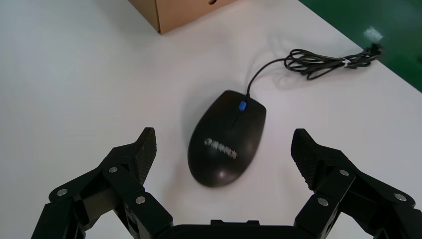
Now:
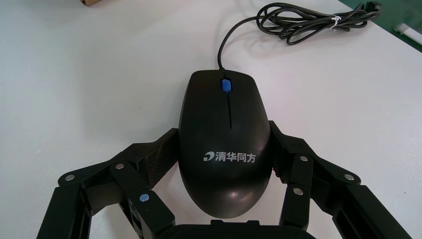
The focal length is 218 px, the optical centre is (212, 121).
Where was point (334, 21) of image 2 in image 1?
[344, 63]
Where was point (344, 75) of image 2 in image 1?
[349, 106]
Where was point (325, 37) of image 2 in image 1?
[338, 74]
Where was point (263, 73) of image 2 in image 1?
[286, 100]
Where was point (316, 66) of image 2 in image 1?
[327, 98]
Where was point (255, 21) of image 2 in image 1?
[283, 61]
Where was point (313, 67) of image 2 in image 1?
[325, 99]
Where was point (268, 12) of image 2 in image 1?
[293, 52]
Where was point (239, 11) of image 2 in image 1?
[270, 51]
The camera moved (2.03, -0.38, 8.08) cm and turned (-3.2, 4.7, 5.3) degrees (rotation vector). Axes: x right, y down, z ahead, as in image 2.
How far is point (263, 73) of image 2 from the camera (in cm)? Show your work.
Match in image 1: (286, 100)
Lens distortion: small
With the camera's turn undone = (286, 100) rotated by (3.2, -4.7, -5.3) degrees = (264, 82)
Shift in y = 82 - 73 = 9 px, too small to triangulate
Estimated depth ≈ 22.7 cm
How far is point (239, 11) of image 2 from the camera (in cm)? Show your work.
Match in image 1: (270, 51)
Lens distortion: small
With the camera's turn undone = (270, 51) rotated by (3.2, -4.7, -5.3) degrees = (245, 34)
Shift in y = 34 - 11 = 23 px
Pixels from centre = 34 - 121 = -87 px
Depth = (focal length × move down - pixels from centre × move ahead) / shift = (218 × (-0.38) - (-87) × 8.08) / 23 = (-82.84 - (-702.96)) / 23 = 620.12 / 23 = 27.0 cm
